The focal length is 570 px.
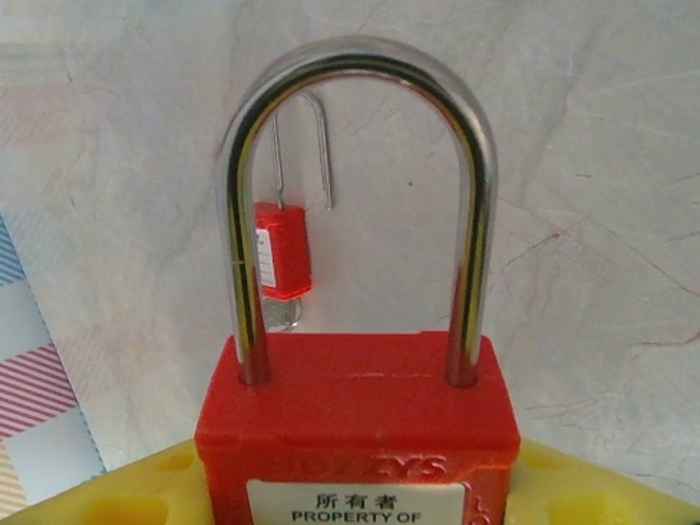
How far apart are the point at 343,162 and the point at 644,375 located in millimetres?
148

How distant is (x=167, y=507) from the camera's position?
0.07 m

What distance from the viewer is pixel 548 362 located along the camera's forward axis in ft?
0.70

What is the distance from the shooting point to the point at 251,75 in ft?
0.93

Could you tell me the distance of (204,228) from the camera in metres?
0.35

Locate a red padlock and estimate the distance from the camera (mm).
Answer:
(360, 468), 67 mm

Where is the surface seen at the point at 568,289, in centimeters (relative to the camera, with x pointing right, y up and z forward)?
(7.8, -0.9, 20.0)

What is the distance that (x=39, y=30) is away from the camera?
439mm

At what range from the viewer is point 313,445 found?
0.07 m

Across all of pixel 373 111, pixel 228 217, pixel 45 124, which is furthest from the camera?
pixel 45 124

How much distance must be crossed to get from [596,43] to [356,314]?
161mm

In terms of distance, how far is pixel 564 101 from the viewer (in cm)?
18.3

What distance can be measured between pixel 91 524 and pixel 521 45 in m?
0.18

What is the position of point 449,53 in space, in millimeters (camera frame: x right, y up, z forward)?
(37, 77, 205)

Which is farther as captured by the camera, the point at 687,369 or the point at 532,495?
the point at 687,369

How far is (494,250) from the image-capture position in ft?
0.71

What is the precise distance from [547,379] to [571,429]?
0.83 inches

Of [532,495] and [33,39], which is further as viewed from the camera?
[33,39]
